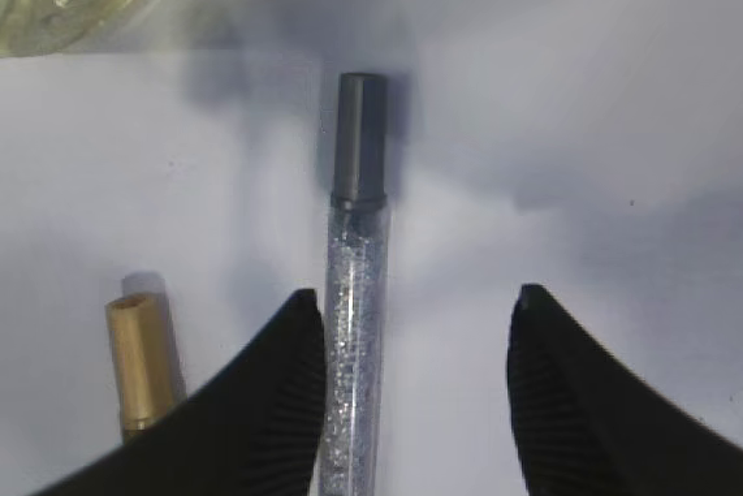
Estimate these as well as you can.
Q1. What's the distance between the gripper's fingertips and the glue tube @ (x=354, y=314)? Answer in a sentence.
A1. Measured from the fingertips, the glue tube @ (x=354, y=314) is 46 mm away.

